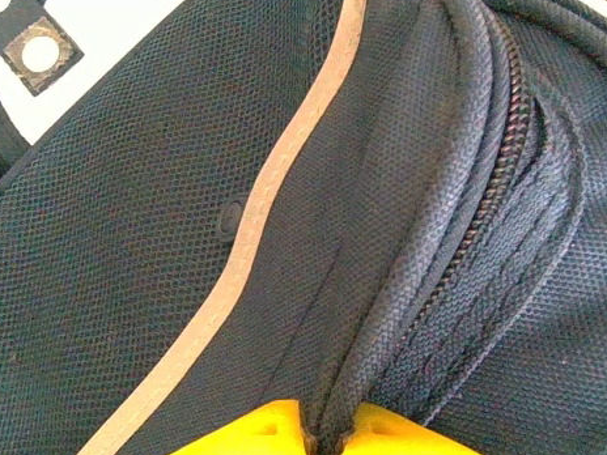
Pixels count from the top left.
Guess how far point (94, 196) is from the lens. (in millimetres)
154 millimeters

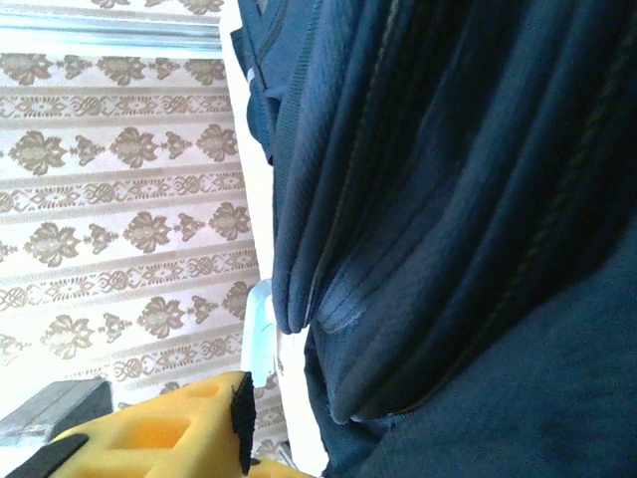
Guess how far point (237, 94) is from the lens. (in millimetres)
577 millimeters

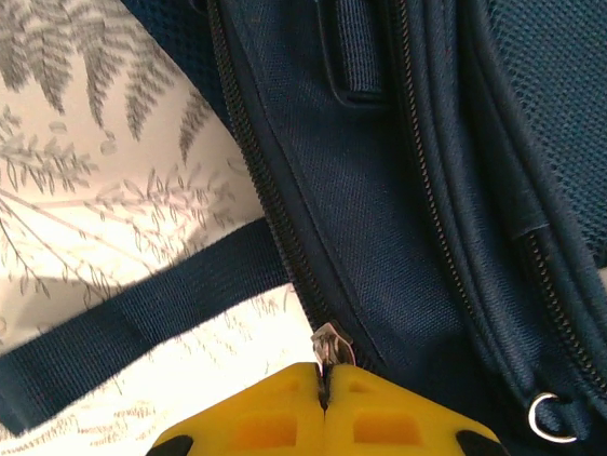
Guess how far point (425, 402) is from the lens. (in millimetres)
71 millimeters

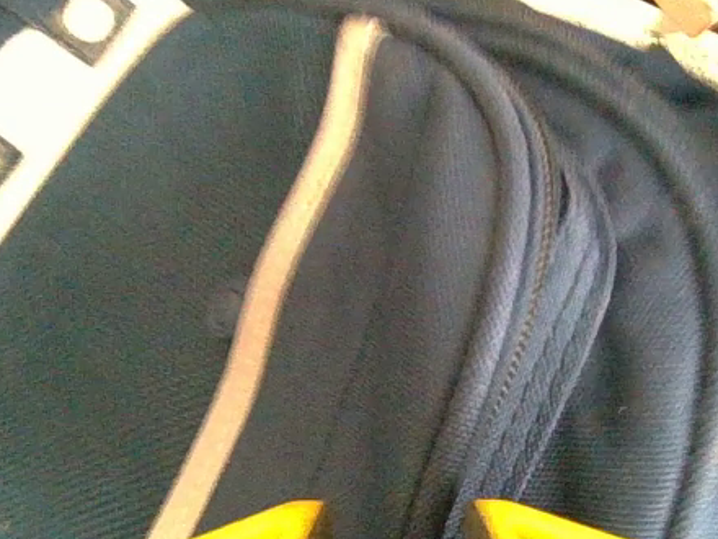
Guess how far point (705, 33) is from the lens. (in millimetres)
337 millimeters

